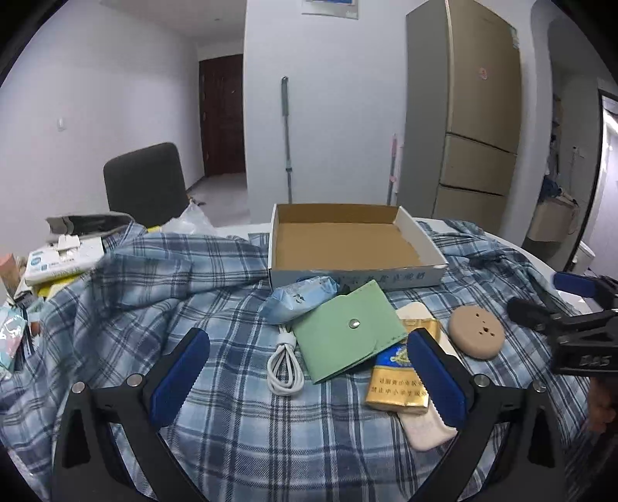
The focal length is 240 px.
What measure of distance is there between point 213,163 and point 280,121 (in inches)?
116.80

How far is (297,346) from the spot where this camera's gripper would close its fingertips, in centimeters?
10.9

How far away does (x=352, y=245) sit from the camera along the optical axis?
1.251 feet

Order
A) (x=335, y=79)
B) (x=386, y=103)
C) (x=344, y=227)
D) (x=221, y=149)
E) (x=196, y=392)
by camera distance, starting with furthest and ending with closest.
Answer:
(x=221, y=149), (x=386, y=103), (x=335, y=79), (x=344, y=227), (x=196, y=392)

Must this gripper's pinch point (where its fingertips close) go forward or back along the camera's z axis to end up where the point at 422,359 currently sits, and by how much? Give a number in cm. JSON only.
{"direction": "back", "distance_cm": 4.1}

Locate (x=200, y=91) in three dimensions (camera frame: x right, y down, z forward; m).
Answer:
(-1.771, -2.758, 2.841)

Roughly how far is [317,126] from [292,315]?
125.6 cm

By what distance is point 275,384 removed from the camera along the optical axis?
180 mm

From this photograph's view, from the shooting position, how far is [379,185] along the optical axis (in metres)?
1.406

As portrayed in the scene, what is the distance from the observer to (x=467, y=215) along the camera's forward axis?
0.999 m

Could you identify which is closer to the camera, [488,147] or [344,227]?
[344,227]

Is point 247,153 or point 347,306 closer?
point 347,306

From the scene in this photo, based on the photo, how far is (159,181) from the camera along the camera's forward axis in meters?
0.801

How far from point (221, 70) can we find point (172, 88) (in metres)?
1.094

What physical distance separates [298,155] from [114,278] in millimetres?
1245

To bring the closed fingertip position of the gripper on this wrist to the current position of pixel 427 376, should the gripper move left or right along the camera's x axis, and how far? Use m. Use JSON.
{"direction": "right", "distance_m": 0.050}

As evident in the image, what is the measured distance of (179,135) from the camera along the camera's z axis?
2563mm

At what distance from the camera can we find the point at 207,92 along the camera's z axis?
9.410 ft

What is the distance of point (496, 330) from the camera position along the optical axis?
0.210m

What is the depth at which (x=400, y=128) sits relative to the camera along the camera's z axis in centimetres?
119.8

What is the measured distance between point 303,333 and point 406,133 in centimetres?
139.0

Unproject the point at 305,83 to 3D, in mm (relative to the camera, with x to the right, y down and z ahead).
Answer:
(-19, -970, 1036)

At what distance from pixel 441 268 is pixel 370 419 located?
0.714 ft

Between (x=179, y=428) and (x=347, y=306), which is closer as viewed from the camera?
(x=179, y=428)

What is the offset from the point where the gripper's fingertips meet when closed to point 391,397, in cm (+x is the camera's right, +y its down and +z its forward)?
(6.6, 7.4, 2.8)

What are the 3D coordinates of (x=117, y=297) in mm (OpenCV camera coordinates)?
(-234, 45, 217)

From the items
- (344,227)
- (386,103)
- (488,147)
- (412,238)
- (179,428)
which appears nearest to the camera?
(179,428)
